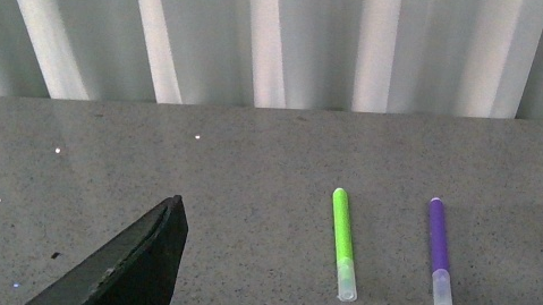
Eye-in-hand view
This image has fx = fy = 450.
* **remaining end effector advance to the green pen:** 26.7 centimetres
